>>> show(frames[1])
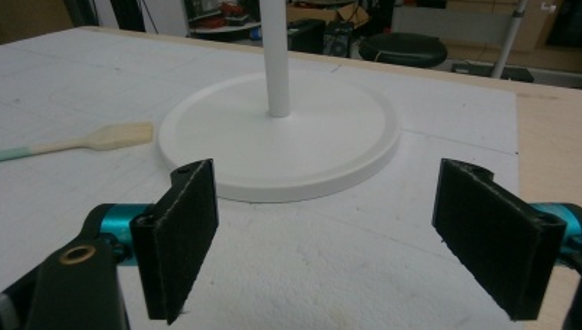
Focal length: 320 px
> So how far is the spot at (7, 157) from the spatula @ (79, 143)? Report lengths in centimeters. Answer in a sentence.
distance from the spot at (7, 157) to the spatula @ (79, 143) is roughly 5.3 cm
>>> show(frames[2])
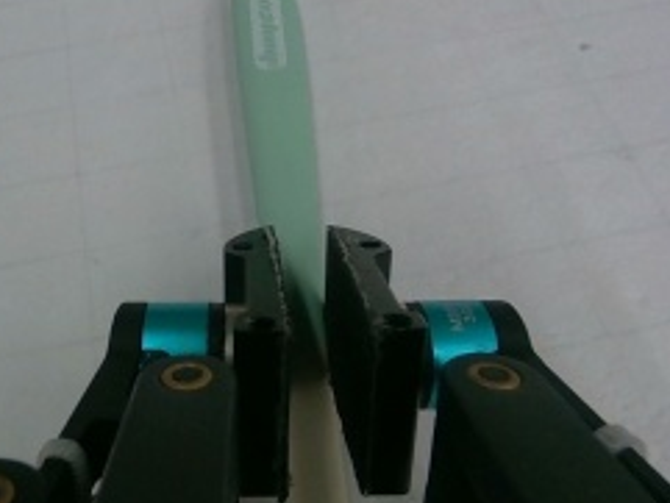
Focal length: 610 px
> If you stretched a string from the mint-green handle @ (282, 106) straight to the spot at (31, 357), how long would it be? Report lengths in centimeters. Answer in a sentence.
Between the mint-green handle @ (282, 106) and the spot at (31, 357), the distance is 7.3 cm.
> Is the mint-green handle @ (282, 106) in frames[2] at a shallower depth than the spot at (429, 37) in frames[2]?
Yes
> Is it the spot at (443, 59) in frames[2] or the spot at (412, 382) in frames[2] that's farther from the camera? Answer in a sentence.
Of the spot at (443, 59) in frames[2] and the spot at (412, 382) in frames[2], the one with the larger depth is the spot at (443, 59) in frames[2].
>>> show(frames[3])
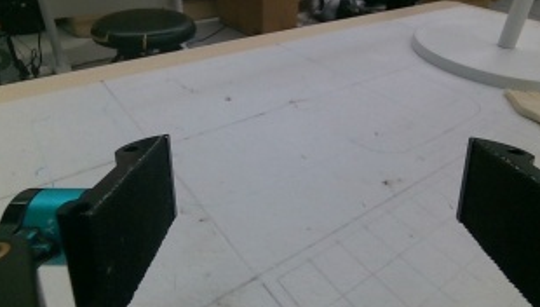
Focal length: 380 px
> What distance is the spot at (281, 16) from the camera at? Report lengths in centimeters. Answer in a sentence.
The spot at (281, 16) sits 232.4 cm from the camera.
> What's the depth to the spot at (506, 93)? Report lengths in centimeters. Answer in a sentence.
In camera coordinates, the spot at (506, 93) has a depth of 34.7 cm.
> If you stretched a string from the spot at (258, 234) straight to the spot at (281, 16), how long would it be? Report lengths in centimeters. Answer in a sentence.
The spot at (281, 16) lies at a distance from the spot at (258, 234) of about 230.4 cm.
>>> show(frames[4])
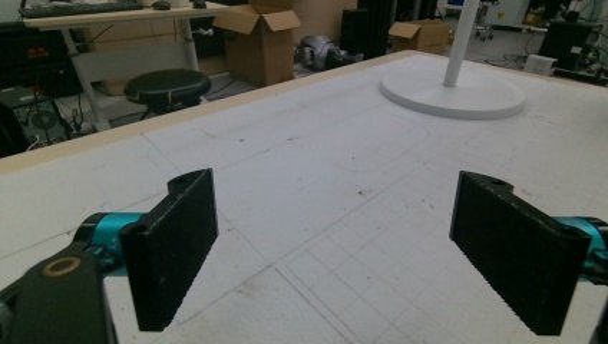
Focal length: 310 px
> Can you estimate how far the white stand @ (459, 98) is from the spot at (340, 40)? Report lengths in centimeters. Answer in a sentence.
The spot at (340, 40) and the white stand @ (459, 98) sit about 277.2 cm from each other.
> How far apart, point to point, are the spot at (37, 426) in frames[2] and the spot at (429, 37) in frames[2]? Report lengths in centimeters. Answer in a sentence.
The Euclidean distance from the spot at (37, 426) in frames[2] to the spot at (429, 37) in frames[2] measures 12.5 cm.
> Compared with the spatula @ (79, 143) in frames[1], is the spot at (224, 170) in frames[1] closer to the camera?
Yes
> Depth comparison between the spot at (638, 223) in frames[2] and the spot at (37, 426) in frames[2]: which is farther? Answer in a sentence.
Between the spot at (638, 223) in frames[2] and the spot at (37, 426) in frames[2], the one lying at greater depth is the spot at (638, 223) in frames[2].
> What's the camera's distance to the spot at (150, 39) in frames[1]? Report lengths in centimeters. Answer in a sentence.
The spot at (150, 39) in frames[1] sits 55.3 cm from the camera.
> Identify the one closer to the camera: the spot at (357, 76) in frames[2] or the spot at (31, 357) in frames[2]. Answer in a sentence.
From the camera's viewpoint, the closer of the spot at (357, 76) in frames[2] and the spot at (31, 357) in frames[2] is the spot at (31, 357) in frames[2].
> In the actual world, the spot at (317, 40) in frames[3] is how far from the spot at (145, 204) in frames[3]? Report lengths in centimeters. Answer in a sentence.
Going straight from the spot at (317, 40) in frames[3] to the spot at (145, 204) in frames[3] covers 41.0 cm.
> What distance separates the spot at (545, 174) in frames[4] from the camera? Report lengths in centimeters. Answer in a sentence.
The distance from the camera to the spot at (545, 174) in frames[4] is 29.9 cm.
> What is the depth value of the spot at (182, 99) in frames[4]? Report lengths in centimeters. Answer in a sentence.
The spot at (182, 99) in frames[4] has a depth from the camera of 112.1 cm.
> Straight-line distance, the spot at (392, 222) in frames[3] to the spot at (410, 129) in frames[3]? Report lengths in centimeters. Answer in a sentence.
As the crow flies, the spot at (392, 222) in frames[3] to the spot at (410, 129) in frames[3] is 10.8 cm.
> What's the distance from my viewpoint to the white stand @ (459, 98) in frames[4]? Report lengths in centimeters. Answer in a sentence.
The camera depth at the white stand @ (459, 98) in frames[4] is 43.7 cm.
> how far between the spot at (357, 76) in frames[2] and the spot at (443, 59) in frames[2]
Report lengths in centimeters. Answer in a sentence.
The straight-line distance between the spot at (357, 76) in frames[2] and the spot at (443, 59) in frames[2] is 2.2 cm.
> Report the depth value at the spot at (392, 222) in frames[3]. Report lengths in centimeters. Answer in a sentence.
In camera coordinates, the spot at (392, 222) in frames[3] has a depth of 21.1 cm.
